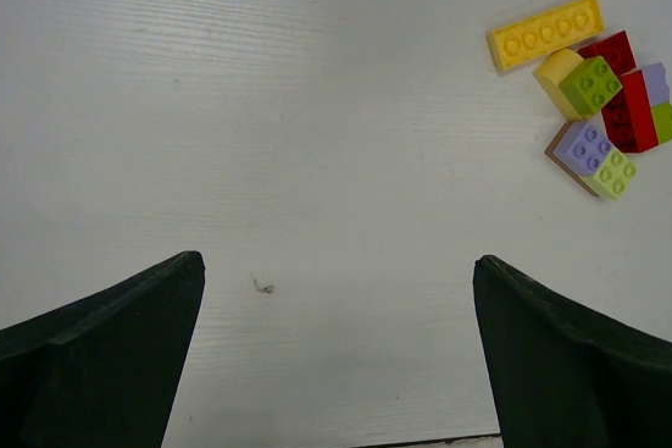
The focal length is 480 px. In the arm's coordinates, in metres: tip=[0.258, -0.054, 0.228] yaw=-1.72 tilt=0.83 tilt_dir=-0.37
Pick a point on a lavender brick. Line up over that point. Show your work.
Lavender brick: pixel (583, 149)
Going straight down, the gripper lands at: (280, 209)
Gap right in the picture ≈ 0.229 m
Gap up in the picture ≈ 0.047 m
Picture right, in the arm's axes = (cos(yaw), sin(yaw)) = (cos(-1.72), sin(-1.72)) = (-0.149, -0.989)
Picture up, in the arm's axes = (-sin(yaw), cos(yaw)) = (0.989, -0.149)
Move = gap right * picture right + gap up * picture up = 0.229 * (-0.149, -0.989) + 0.047 * (0.989, -0.149) = (0.012, -0.233) m
Target = tip + move = (0.258, -0.054) + (0.012, -0.233) = (0.270, -0.287) m
Length of the move = sqrt(0.012^2 + (-0.233)^2) = 0.233 m
Lined up before moving (within 0.02 m)? 0.233 >= 0.02, so no
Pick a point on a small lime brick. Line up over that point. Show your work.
Small lime brick: pixel (592, 84)
Going straight down, the gripper lands at: (280, 209)
Gap right in the picture ≈ 0.226 m
Gap up in the picture ≈ 0.094 m
Picture right, in the arm's axes = (cos(yaw), sin(yaw)) = (cos(-1.72), sin(-1.72)) = (-0.149, -0.989)
Picture up, in the arm's axes = (-sin(yaw), cos(yaw)) = (0.989, -0.149)
Move = gap right * picture right + gap up * picture up = 0.226 * (-0.149, -0.989) + 0.094 * (0.989, -0.149) = (0.059, -0.238) m
Target = tip + move = (0.258, -0.054) + (0.059, -0.238) = (0.317, -0.292) m
Length of the move = sqrt(0.059^2 + (-0.238)^2) = 0.245 m
Lined up before moving (within 0.02 m)? 0.245 >= 0.02, so no
